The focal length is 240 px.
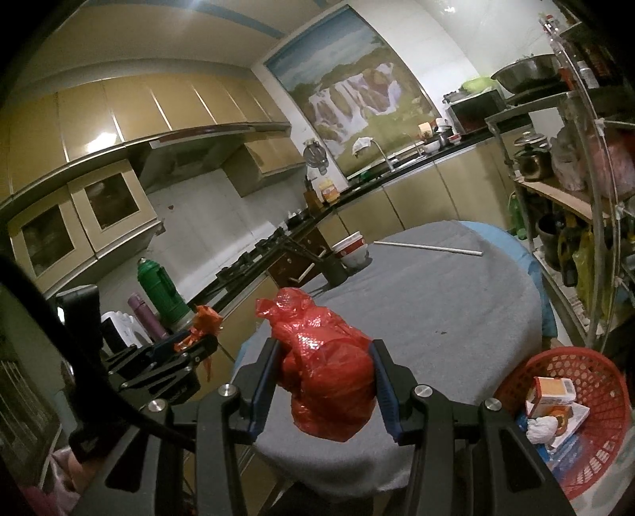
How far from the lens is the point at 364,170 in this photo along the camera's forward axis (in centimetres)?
214.6

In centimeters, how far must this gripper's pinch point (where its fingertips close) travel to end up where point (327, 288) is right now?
72.6

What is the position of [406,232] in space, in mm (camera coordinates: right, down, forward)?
(330, -181, 892)

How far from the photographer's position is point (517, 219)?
124.5 cm

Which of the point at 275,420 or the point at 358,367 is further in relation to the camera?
the point at 275,420

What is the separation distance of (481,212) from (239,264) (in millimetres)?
1627

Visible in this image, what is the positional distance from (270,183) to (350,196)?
0.84 meters

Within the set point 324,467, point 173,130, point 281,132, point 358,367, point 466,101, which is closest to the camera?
point 358,367

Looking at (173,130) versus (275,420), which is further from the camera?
(173,130)

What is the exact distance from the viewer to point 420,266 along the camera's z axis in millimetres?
605

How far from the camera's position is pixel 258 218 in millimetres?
1998

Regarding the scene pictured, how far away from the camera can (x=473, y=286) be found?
408 millimetres

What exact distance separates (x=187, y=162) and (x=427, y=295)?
1.58m

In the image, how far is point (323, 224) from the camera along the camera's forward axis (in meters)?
1.67

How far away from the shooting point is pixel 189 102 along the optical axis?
1.13 meters

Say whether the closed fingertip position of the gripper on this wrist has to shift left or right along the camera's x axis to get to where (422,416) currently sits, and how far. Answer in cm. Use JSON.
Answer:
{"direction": "right", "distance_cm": 3.4}

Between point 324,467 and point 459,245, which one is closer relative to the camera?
point 324,467

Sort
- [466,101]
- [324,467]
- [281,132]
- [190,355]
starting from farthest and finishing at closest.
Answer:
[281,132], [466,101], [324,467], [190,355]

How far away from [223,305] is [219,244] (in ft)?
2.85

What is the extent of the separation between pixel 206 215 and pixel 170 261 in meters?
0.47

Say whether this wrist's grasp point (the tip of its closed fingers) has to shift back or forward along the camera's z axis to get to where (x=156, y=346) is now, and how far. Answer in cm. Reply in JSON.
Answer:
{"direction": "forward", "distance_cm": 7.4}

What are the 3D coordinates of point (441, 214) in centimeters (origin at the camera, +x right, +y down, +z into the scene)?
(85.2, -45.7, 154.3)

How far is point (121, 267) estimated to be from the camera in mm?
1007

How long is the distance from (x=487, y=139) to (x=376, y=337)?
62.35 inches

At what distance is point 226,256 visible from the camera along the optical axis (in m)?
1.64

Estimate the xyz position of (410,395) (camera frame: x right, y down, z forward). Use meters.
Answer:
(0.032, 0.042, 0.077)

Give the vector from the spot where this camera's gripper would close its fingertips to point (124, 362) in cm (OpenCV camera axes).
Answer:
(-19.2, 4.4, 3.9)
